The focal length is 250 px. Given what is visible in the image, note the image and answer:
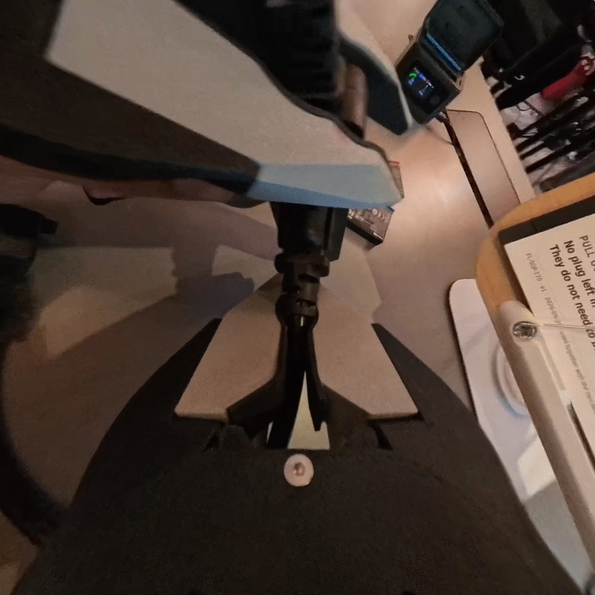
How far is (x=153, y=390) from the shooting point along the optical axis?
0.07 meters

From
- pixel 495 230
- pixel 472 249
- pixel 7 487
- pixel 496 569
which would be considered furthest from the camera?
pixel 472 249

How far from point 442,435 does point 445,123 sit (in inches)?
16.47

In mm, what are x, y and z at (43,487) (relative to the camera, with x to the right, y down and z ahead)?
(-125, 94, 124)

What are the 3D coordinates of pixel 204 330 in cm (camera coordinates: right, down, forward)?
(-3.4, 1.2, 9.1)

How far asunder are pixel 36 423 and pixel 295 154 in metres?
0.18

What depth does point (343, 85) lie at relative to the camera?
0.08 meters

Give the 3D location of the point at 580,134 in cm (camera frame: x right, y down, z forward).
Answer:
(180.6, -104.1, 160.6)

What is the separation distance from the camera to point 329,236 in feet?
0.34

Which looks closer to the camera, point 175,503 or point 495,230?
point 175,503

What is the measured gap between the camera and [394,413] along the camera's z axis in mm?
64

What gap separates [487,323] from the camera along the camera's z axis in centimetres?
29.2

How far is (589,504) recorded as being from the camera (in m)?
0.15

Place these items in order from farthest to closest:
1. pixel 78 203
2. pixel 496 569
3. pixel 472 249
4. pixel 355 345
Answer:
pixel 472 249 > pixel 78 203 > pixel 355 345 > pixel 496 569

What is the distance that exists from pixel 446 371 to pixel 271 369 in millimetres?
244

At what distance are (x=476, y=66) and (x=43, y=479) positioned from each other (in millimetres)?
723

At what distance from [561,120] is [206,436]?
2.62m

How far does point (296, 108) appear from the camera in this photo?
6.6 centimetres

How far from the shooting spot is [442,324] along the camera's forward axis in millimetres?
266

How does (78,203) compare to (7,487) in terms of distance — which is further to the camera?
(78,203)

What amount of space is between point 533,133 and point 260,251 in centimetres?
283.7

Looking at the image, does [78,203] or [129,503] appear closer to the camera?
[129,503]

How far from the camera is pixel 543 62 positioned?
55.21 inches
